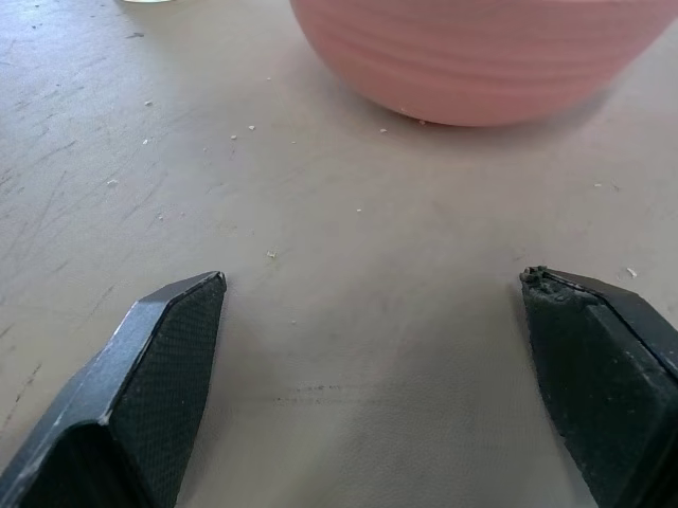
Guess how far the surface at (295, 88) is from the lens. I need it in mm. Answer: It's roughly 160 mm from the lens.
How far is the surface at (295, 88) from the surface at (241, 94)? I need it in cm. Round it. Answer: approx 2 cm
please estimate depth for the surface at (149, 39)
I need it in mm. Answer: About 193 mm from the camera.
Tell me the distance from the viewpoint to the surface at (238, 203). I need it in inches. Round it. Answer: About 5 in.
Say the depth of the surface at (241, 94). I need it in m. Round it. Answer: It's roughly 0.16 m from the lens.
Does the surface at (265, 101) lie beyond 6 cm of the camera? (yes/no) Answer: Yes.
